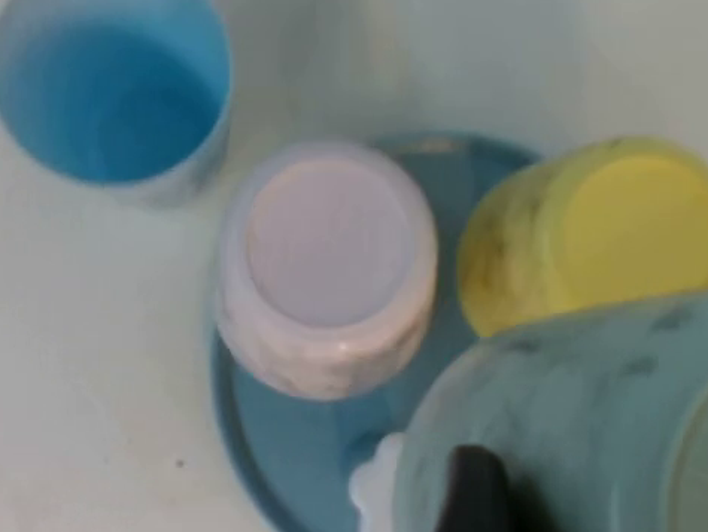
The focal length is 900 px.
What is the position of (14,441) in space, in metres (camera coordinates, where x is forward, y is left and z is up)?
(0.374, 0.137, -0.071)

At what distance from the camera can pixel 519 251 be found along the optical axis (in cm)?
25.9

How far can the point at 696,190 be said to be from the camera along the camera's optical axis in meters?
0.245

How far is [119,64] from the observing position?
34.8 centimetres

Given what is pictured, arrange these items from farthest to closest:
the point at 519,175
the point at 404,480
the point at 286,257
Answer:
the point at 519,175, the point at 286,257, the point at 404,480

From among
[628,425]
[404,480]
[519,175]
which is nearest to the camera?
[628,425]

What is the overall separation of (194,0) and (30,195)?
0.131 meters

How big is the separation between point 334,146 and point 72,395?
19.3 centimetres

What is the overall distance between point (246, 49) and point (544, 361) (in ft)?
1.022

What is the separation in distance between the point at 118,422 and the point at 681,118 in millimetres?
281

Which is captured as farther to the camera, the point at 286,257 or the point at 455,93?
the point at 455,93

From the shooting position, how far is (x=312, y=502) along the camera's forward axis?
375mm

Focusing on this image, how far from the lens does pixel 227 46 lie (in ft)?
0.997

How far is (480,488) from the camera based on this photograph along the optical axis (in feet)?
0.330

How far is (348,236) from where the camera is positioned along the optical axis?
240 millimetres

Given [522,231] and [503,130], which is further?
[503,130]

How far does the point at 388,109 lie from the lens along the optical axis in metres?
0.401

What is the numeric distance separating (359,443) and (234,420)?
0.173ft

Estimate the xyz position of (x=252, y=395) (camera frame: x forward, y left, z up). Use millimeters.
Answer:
(378, 42, -54)

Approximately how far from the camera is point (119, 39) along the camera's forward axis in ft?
1.096

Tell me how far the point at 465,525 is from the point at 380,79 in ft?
1.078

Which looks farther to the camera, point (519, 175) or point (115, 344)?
point (115, 344)

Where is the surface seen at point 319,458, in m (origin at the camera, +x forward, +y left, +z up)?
(0.378, 0.014, -0.080)
